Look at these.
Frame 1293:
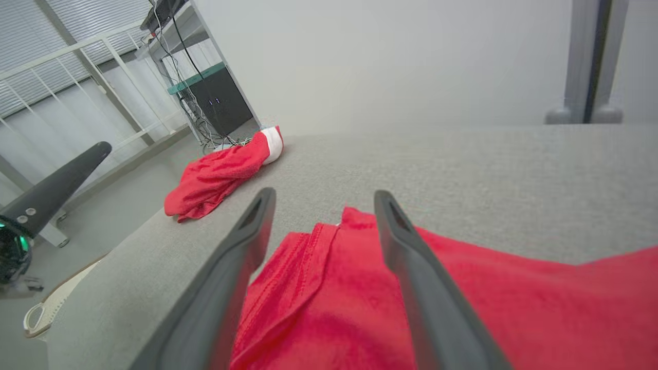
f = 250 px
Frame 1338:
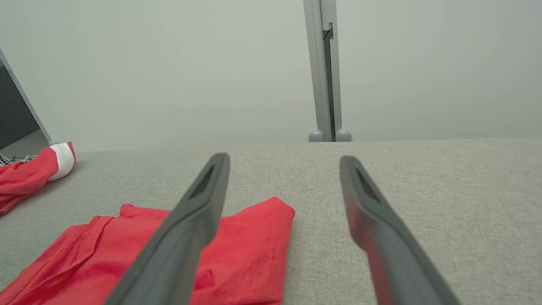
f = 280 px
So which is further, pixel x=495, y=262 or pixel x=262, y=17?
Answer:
pixel x=262, y=17
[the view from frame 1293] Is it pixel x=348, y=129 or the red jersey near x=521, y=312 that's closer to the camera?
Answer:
the red jersey near x=521, y=312
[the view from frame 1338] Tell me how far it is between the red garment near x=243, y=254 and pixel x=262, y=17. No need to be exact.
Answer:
0.56 meters
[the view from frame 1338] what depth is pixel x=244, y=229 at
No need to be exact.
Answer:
0.23 meters
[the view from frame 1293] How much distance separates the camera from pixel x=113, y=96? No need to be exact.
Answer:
2.30 meters
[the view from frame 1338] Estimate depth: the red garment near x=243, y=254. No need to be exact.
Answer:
0.20 meters
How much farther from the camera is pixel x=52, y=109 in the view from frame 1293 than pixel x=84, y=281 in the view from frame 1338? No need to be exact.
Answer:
1.69 meters
